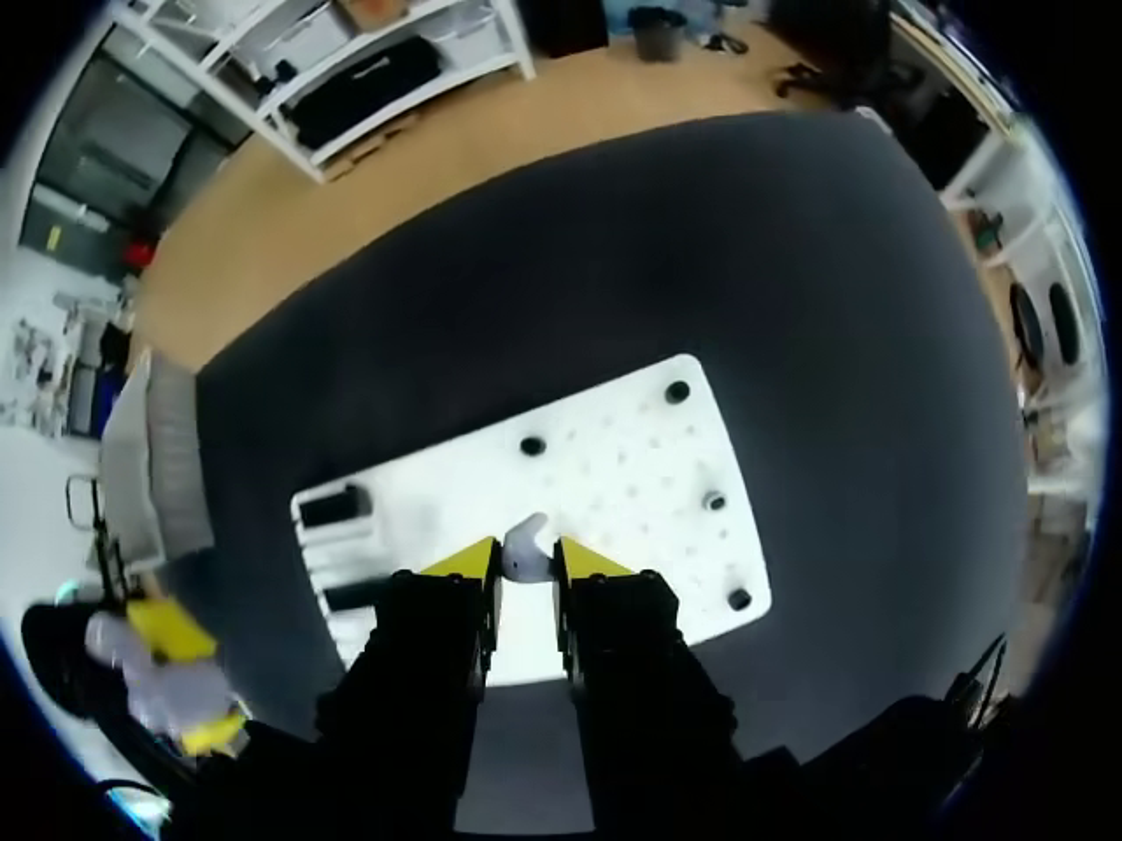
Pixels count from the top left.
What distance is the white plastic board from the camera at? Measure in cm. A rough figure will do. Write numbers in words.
nineteen centimetres

